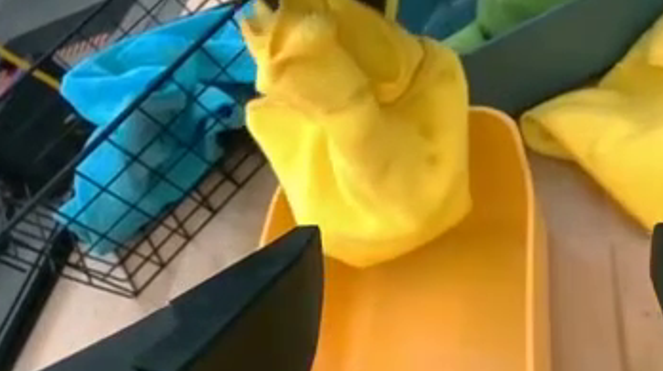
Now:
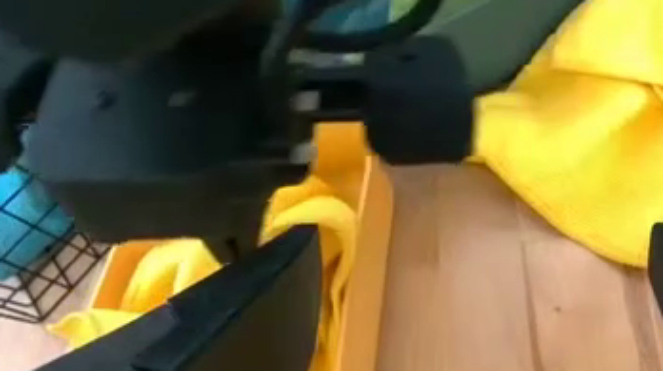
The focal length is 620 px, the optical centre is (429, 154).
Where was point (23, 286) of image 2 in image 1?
[121, 262]
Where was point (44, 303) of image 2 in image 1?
[139, 279]
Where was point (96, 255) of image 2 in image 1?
[186, 236]
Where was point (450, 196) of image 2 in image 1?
[539, 194]
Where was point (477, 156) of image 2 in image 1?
[567, 154]
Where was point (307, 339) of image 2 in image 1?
on the gripper
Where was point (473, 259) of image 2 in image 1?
[559, 258]
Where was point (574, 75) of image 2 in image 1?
out of view
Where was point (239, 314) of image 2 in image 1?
on the gripper
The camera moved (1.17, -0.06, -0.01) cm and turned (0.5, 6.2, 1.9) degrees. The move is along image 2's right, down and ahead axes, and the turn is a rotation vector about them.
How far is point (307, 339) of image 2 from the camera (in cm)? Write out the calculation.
In image 1: it moves with the camera, so can't triangulate
Depth by eye ≈ 9.6 cm
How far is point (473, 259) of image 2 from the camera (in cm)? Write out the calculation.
In image 1: (559, 258)
Lens distortion: small
Corrected for the turn = (559, 258) rotated by (-0.5, -6.2, -1.9) degrees = (494, 259)
Disparity in x = 494 − 473 = 21 px
Pixels from centre = 494 − 429 = 65 px
Depth = (focal length × move right − pixels from centre × move ahead) / disparity = (620 × 1.17 − 65 × (-0.01)) / 21 = (725.4 − (-0.65)) / 21 = 726.05 / 21 = 34.6 cm
